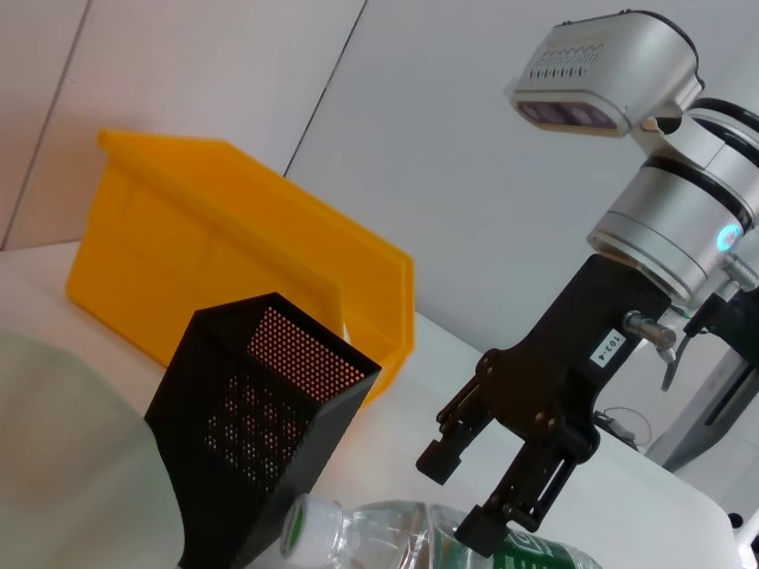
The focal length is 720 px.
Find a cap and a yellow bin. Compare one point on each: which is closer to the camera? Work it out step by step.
Cap: pixel (312, 528), depth ~ 34.5 cm
Yellow bin: pixel (196, 228), depth ~ 43.6 cm
Compare the depths: 34.5 < 43.6
Closer to the camera: cap
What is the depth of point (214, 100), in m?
0.636
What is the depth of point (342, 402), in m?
0.328
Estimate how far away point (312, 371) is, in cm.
37.4
